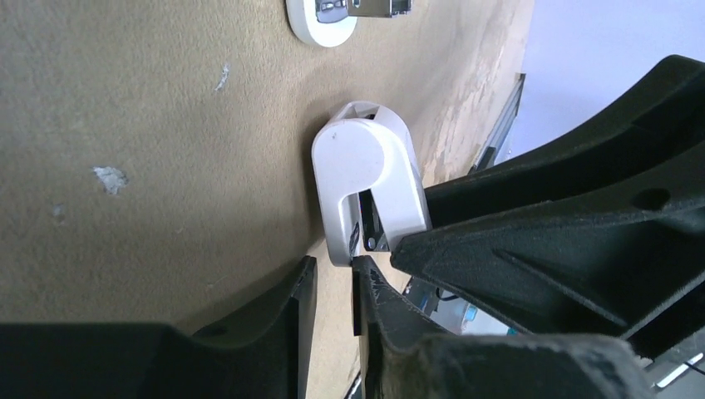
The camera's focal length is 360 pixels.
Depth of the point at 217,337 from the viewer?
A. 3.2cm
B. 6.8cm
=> B.
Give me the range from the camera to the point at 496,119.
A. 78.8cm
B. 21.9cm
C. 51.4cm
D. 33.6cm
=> C.
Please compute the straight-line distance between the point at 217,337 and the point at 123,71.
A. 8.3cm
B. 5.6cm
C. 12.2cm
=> B.
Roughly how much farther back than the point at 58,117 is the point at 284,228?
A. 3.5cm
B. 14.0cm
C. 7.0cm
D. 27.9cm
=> C.
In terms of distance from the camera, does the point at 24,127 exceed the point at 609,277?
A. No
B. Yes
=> A.
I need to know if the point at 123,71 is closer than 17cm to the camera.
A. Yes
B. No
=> A.
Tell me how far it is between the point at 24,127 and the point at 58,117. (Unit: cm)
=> 0.5cm
